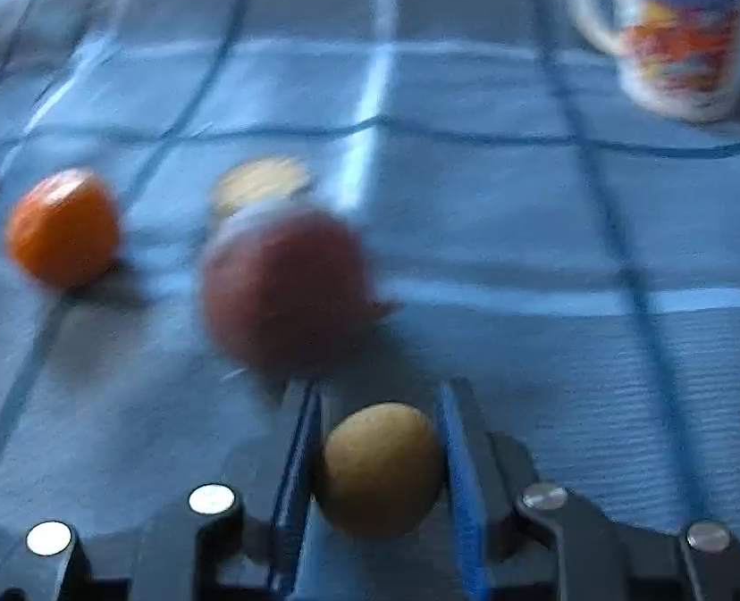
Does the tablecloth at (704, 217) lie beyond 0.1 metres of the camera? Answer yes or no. Yes
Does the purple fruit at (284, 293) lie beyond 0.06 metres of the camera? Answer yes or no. Yes
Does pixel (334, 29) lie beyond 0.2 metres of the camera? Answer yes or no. Yes
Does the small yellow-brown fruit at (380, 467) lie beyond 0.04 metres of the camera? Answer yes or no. Yes
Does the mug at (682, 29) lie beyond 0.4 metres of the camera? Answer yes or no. No
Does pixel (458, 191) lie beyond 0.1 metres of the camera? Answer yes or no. Yes
